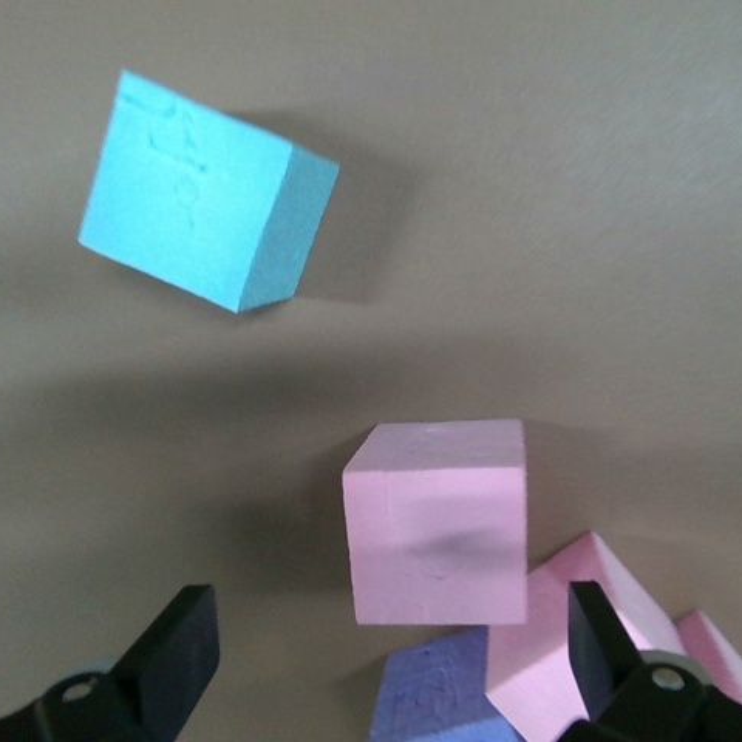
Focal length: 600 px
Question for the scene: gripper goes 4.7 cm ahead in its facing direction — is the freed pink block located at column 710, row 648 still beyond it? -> Yes
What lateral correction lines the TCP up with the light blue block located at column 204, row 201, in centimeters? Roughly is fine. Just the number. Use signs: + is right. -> -6
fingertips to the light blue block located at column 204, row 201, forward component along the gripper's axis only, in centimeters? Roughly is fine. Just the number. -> 4
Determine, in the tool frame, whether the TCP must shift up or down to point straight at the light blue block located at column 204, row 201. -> up
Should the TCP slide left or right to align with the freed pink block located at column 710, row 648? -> right
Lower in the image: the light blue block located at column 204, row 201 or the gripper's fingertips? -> The gripper's fingertips
